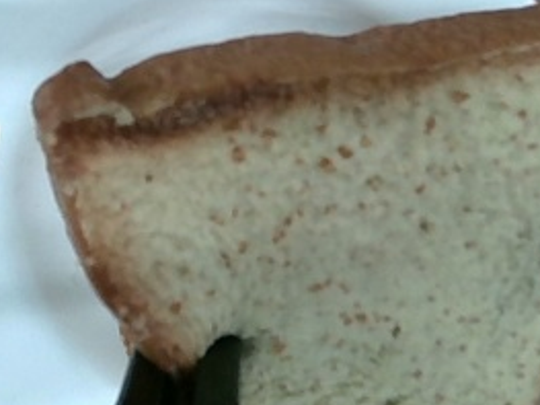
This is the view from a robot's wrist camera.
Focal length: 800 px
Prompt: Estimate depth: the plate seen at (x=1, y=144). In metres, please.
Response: 0.243 m

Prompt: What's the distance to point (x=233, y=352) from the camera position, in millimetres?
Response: 156 mm

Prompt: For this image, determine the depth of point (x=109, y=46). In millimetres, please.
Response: 238 mm

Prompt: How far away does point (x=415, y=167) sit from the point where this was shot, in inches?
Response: 6.1 in

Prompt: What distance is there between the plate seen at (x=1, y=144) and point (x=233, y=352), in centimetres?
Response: 12.5 cm

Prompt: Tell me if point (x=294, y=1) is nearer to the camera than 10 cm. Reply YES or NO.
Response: NO

